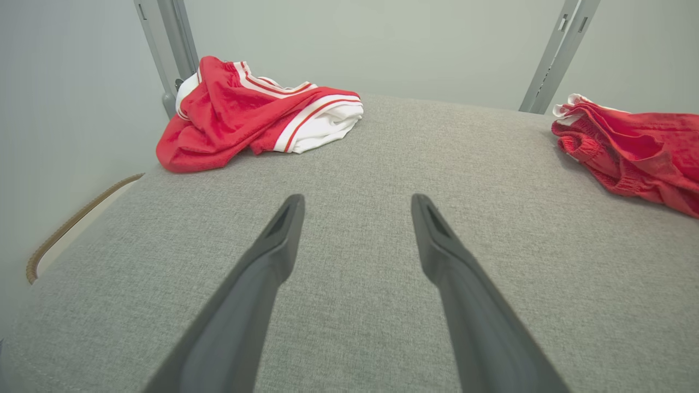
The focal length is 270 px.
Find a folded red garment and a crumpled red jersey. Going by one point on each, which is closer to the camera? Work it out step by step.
Folded red garment: pixel (634, 152), depth ~ 25.8 cm
Crumpled red jersey: pixel (240, 123), depth ~ 30.2 cm
Comparison: 25.8 < 30.2
Closer: folded red garment
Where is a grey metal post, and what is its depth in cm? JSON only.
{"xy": [175, 43], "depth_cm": 74.6}
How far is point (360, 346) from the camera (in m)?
0.170
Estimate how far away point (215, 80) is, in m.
0.308
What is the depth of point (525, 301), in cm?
18.9
